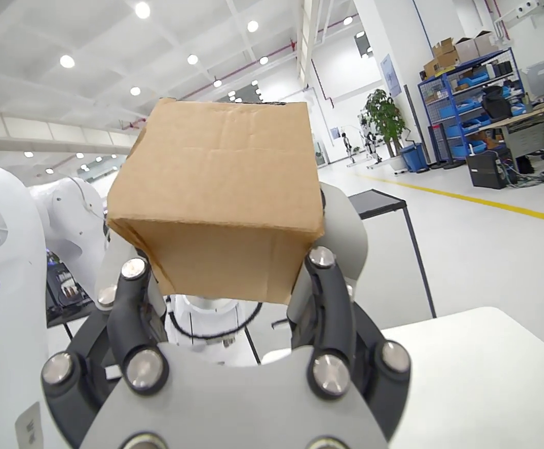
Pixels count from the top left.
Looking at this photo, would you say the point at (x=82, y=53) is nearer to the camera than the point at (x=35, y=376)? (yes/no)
no

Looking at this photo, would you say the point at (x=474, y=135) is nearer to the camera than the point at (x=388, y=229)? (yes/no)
no

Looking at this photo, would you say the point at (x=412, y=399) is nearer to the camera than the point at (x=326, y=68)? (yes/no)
yes

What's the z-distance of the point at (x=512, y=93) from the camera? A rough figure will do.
The depth is 371 centimeters.

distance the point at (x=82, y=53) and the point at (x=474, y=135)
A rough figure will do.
I'd say 689 centimeters.

